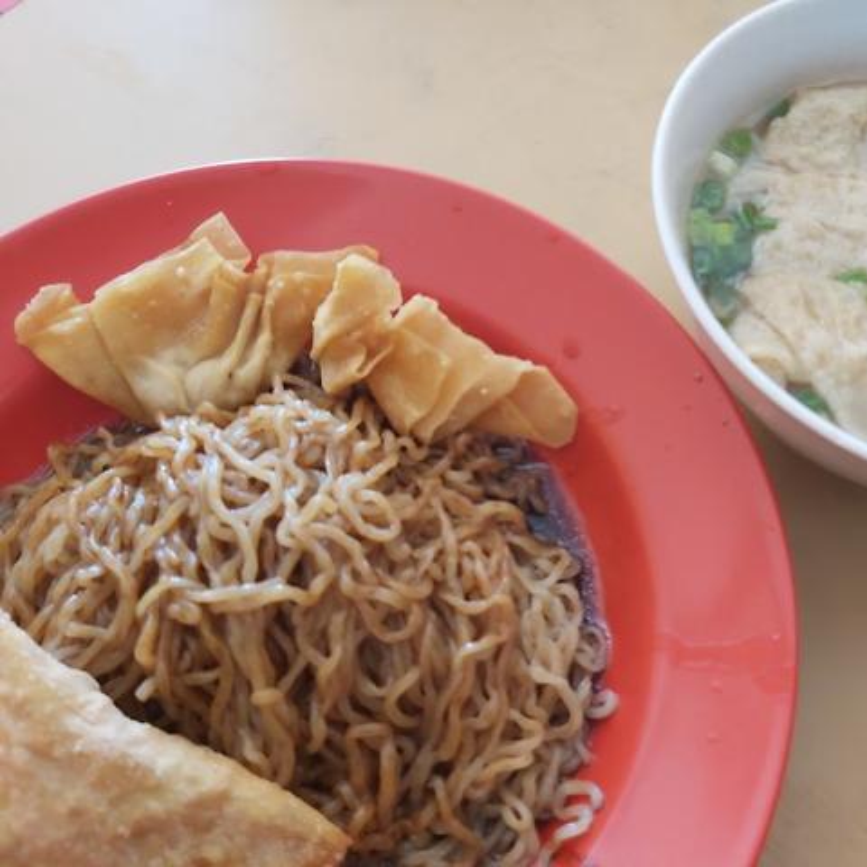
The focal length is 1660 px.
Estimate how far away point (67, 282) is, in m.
0.40
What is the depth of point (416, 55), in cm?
50.2
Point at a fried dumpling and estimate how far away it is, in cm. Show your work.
Pixel: (186, 326)
Endpoints: (42, 358), (374, 257)
Span in the image = sqrt((374 - 42)**2 + (358 - 257)**2) = 347 px
Physical span ~ 8.3 cm
Distance = focal length * physical span / span in the image = 1660 * 8.3 / 347 = 39.7 cm
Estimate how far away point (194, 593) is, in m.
0.36
